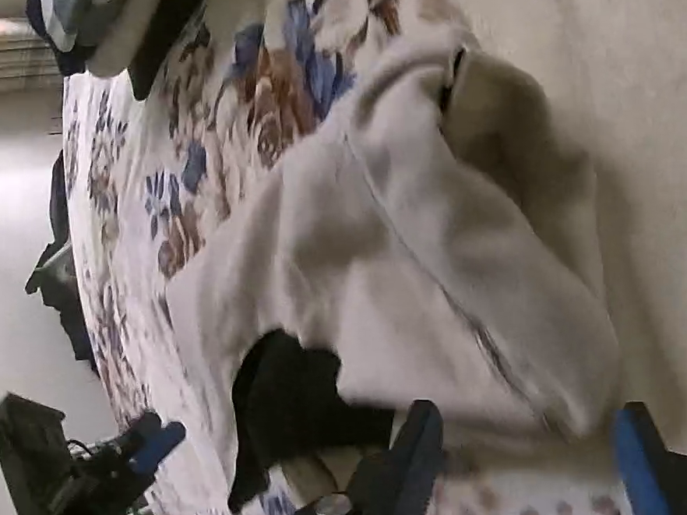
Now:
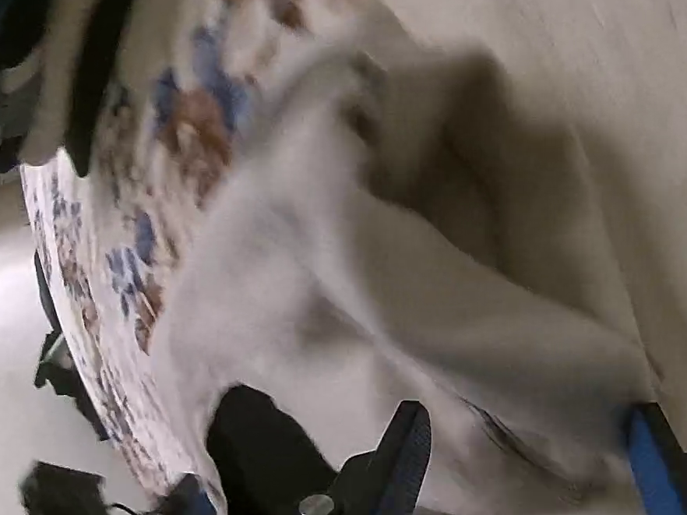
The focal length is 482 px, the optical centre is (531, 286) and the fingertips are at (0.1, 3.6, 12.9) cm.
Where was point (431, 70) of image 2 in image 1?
[503, 79]
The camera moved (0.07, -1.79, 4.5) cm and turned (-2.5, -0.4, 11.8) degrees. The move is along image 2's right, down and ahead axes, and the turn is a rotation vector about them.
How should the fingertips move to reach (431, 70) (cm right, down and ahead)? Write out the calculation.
In image 1: (503, 79)
Lens distortion: too large to triangulate
Estimated depth ≈ 13.6 cm
Right of the camera ≈ -3.1 cm
Down from the camera ≈ -6.7 cm
Offset = (right, down, depth) − fingertips = (-3.1, -6.7, 13.6) − (0.1, 3.6, 12.9) = (-3.2, -10.3, 0.7) cm
Between the fingers? no
